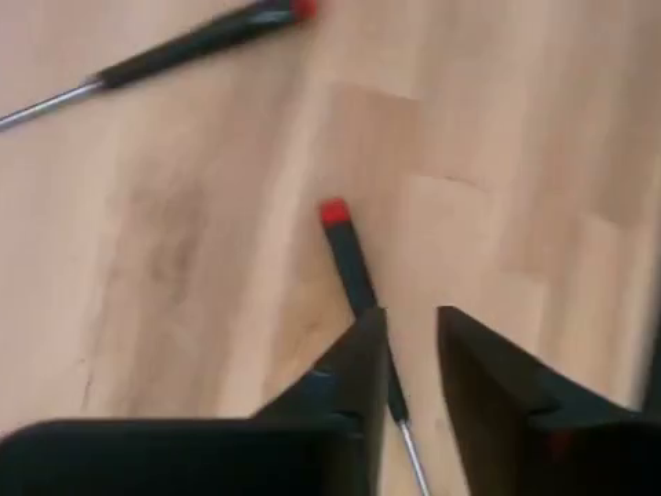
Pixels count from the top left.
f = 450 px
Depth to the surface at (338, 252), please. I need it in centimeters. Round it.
21 centimeters.

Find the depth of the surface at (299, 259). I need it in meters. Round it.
0.21 meters.

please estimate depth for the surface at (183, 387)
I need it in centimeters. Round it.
21 centimeters.

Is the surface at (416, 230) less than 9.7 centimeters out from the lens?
Nope.

